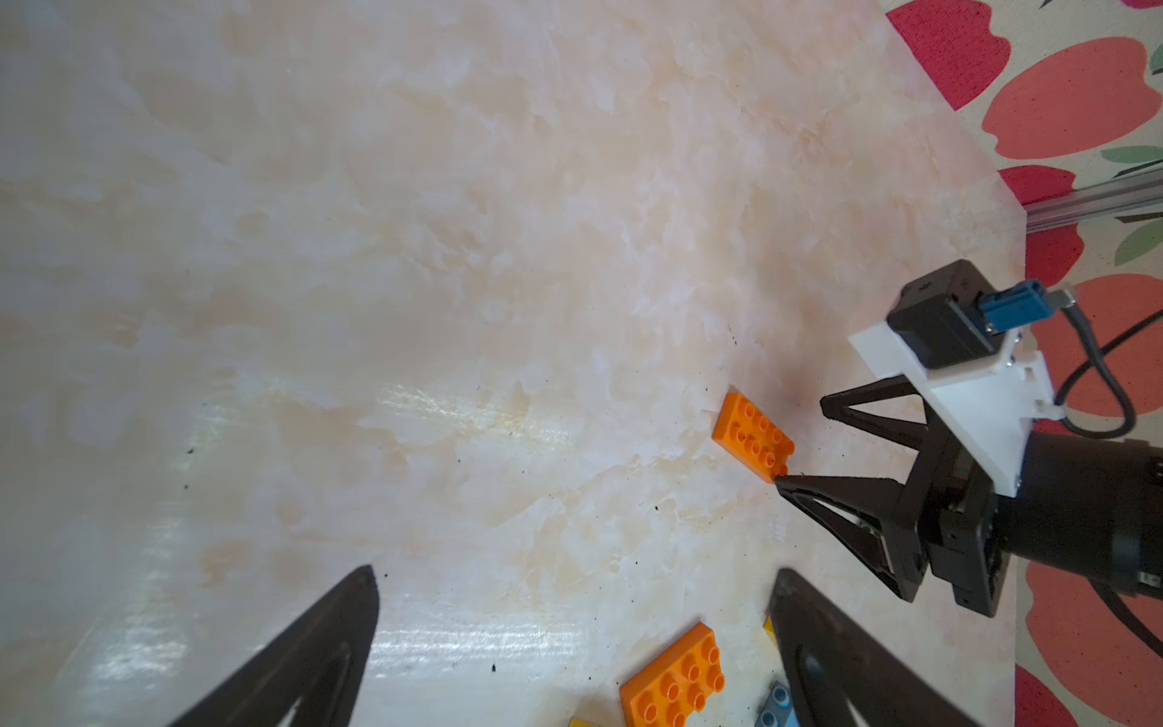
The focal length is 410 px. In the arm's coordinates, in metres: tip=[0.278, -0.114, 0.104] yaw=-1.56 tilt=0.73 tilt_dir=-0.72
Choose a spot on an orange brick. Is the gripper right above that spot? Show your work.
Orange brick: pixel (672, 687)
Spot straight below the gripper: (461, 490)
Error right in the image ≈ 0.110 m
Error up in the image ≈ -0.110 m
Image right, in the arm's axes = (cos(yaw), sin(yaw)) = (cos(-1.56), sin(-1.56)) = (0.011, -1.000)
Image up, in the arm's axes = (-sin(yaw), cos(yaw)) = (1.000, 0.011)
Move = error right × image right + error up × image up = 0.110 × (0.011, -1.000) + (-0.110) × (1.000, 0.011) = (-0.109, -0.111) m
Target = tip + move = (0.278, -0.114) + (-0.109, -0.111) = (0.169, -0.225) m
Distance to move = √((-0.109)² + (-0.111)²) = 0.156 m
Lined up (within 0.02 m)? 0.156 ≥ 0.02, so no
